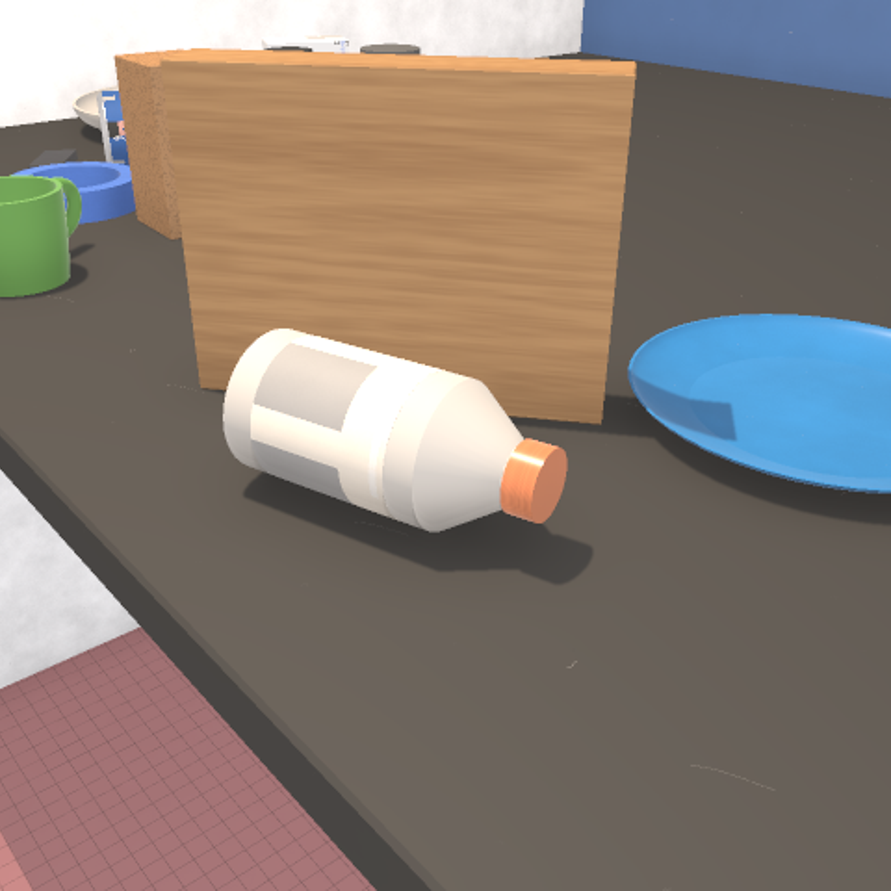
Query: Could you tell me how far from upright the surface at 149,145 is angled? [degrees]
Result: 0°.
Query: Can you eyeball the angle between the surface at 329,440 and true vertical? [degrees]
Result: 17°.
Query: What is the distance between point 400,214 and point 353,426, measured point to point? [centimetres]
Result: 12.3 cm.
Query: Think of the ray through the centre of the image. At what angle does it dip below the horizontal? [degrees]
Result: 29°.
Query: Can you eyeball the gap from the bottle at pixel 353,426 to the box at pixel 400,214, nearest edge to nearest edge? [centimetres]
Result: 3.4 cm.
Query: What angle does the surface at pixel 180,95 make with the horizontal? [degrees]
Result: 90°.
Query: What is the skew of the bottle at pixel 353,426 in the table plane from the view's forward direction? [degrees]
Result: 59°.
